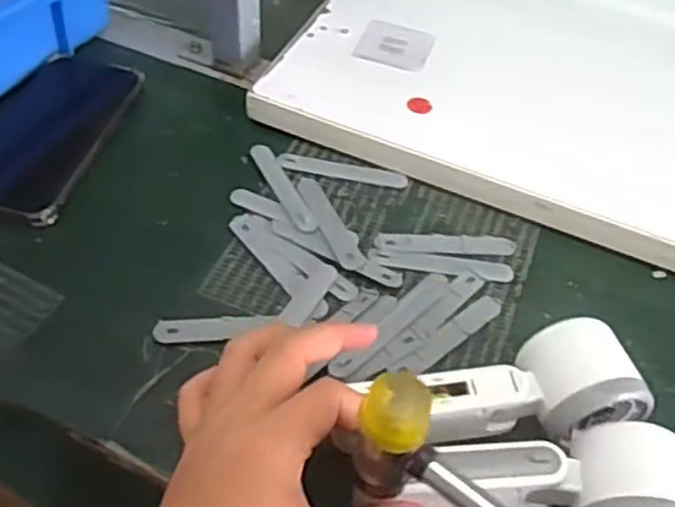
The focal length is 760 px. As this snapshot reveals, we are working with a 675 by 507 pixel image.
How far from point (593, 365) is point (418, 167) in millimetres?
210

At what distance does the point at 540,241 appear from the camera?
532 millimetres

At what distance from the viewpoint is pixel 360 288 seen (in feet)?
1.602

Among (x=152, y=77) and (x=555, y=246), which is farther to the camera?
(x=152, y=77)

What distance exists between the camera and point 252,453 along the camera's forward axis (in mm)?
344

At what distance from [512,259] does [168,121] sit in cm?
27.6

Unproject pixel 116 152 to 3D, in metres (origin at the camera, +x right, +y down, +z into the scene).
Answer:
(-0.161, -0.074, 0.553)

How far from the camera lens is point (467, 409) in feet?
1.315

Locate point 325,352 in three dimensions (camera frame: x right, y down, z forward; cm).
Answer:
(-0.6, 5.0, 38.4)

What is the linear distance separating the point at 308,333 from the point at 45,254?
0.694 ft

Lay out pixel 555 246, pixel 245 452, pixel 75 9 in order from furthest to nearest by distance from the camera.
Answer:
pixel 75 9
pixel 555 246
pixel 245 452

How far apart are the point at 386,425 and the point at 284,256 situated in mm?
208

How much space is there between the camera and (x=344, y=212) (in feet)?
1.758

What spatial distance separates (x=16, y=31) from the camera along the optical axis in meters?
0.558

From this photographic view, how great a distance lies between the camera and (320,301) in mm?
480

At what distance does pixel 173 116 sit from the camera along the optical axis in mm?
583

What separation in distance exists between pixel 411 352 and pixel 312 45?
0.918ft

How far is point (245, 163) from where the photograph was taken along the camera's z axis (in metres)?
0.556

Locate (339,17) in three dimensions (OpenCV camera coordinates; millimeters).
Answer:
(2, -199, 642)

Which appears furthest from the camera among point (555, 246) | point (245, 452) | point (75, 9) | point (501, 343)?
point (75, 9)

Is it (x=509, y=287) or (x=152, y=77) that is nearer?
(x=509, y=287)

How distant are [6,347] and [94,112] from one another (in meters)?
0.286

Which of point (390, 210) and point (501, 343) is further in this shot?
point (390, 210)
